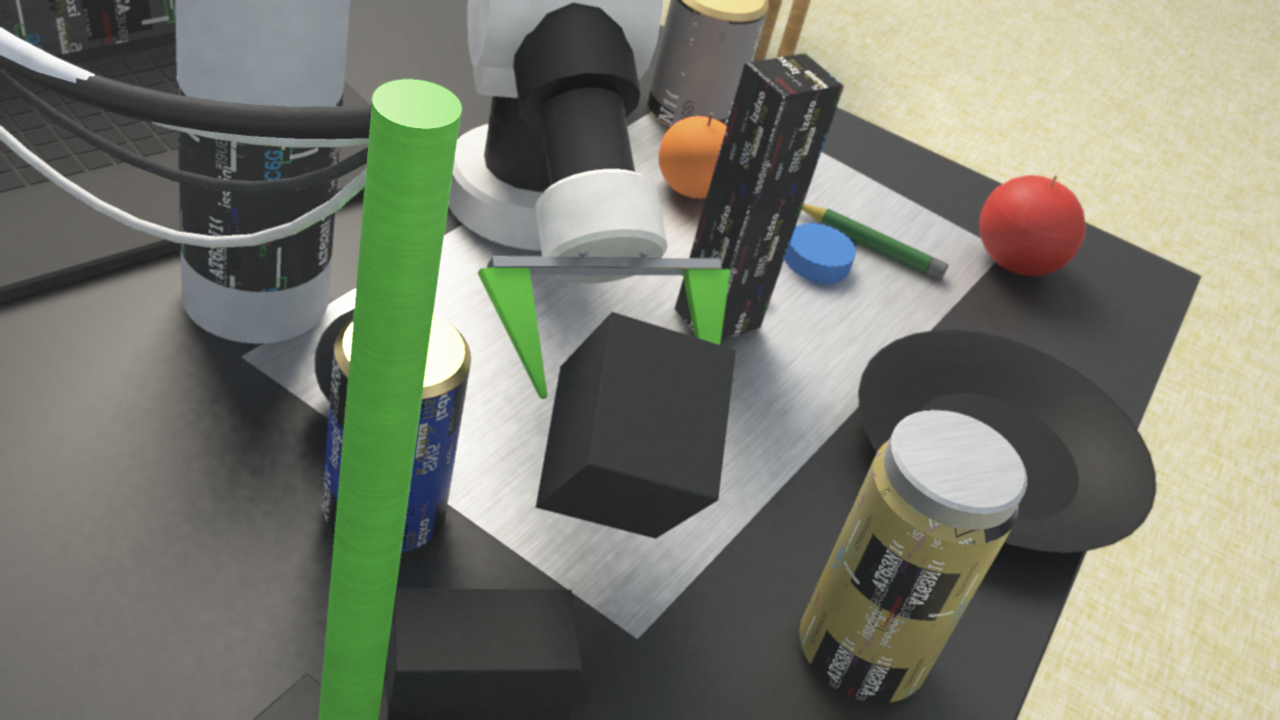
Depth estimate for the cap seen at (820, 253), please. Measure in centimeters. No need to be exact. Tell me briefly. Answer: That's 98 cm.
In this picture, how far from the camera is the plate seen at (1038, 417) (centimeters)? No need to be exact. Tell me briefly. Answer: Roughly 92 cm.
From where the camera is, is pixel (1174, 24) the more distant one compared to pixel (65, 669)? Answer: Yes
